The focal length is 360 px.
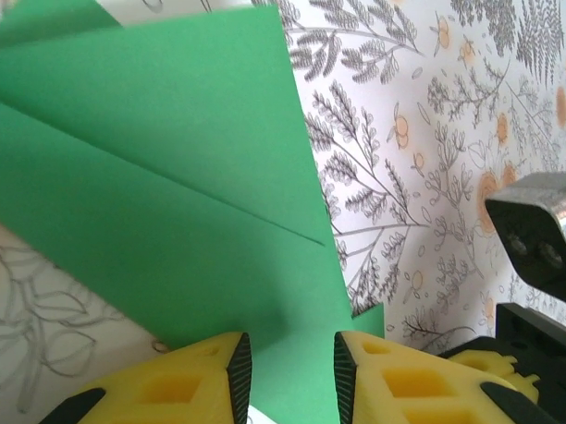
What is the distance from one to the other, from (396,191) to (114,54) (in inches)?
4.57

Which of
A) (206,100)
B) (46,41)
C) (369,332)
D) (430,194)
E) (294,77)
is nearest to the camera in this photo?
(46,41)

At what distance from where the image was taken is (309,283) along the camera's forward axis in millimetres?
115

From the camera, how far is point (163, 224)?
8.2cm

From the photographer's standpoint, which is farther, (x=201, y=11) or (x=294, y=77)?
(x=294, y=77)

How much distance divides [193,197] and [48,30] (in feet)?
0.143

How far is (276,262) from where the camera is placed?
0.105m

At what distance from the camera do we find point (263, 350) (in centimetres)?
10.3

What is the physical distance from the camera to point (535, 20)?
0.956ft

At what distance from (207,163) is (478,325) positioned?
199 millimetres

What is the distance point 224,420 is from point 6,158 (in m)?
0.063

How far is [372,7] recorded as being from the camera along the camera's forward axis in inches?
5.59

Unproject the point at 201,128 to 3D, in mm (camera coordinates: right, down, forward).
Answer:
(-20, -20, 88)

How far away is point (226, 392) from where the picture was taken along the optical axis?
2.71 inches

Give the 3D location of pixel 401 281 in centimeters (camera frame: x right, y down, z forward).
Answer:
(5.1, 3.0, 15.5)

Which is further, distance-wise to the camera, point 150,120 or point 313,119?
point 313,119

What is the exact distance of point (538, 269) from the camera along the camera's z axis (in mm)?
136

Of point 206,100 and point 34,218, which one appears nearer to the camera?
point 34,218

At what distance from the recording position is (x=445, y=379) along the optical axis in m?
0.066

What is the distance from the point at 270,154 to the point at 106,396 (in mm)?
69

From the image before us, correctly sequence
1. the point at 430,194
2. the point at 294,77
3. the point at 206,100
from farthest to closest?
1. the point at 430,194
2. the point at 294,77
3. the point at 206,100

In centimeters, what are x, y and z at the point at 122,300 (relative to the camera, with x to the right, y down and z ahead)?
(-3.5, 1.9, 7.9)

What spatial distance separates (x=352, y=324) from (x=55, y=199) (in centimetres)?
10.2
